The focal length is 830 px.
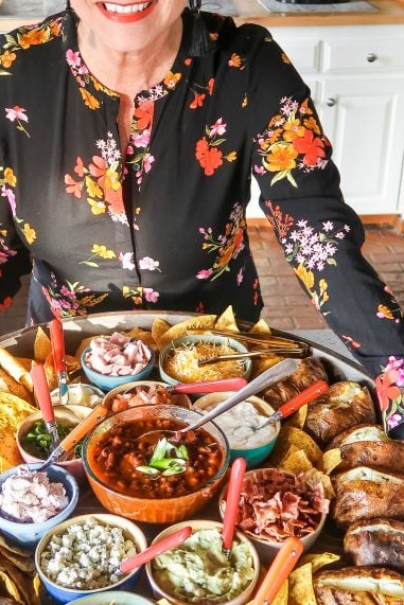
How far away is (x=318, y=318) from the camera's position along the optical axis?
131 inches

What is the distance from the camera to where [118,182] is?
1.44 m

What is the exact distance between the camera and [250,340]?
1327mm

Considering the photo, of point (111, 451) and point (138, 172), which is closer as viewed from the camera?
point (111, 451)

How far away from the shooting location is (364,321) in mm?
1214

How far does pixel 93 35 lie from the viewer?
1.40 m

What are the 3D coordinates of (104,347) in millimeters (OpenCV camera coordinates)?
(-151, 68, 1287)

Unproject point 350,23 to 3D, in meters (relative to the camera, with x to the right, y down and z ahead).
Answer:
(0.63, -1.18, 3.49)

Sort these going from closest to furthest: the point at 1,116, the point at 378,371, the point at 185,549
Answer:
the point at 185,549 → the point at 378,371 → the point at 1,116

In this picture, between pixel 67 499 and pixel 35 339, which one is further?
pixel 35 339

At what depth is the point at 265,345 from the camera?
132 cm

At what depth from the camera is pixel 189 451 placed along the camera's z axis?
1096mm

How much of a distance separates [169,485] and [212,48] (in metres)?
0.77

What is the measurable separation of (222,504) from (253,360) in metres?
0.31

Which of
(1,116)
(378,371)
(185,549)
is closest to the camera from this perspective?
(185,549)

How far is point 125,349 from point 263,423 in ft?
0.83

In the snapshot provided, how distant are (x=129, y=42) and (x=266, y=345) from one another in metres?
0.52

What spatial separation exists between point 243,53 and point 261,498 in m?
0.78

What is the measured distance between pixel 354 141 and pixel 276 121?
2450 mm

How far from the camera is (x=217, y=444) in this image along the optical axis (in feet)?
3.63

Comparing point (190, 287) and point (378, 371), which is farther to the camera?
point (190, 287)

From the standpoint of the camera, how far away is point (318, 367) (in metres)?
1.27

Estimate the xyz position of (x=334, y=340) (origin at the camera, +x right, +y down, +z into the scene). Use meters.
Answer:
(0.23, 0.07, 1.49)
